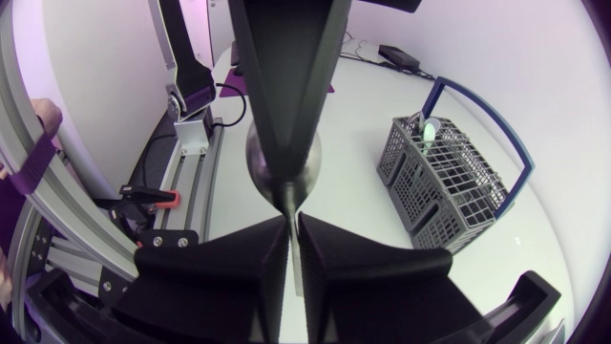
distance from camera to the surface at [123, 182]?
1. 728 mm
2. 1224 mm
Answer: 2
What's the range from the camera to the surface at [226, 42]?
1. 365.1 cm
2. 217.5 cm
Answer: 2
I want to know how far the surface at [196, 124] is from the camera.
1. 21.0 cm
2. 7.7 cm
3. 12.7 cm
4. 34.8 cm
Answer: 4
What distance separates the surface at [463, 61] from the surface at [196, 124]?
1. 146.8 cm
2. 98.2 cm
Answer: 2
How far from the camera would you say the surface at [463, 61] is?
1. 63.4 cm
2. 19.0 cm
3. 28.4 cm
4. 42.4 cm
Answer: 1
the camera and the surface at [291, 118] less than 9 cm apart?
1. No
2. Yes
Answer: 2
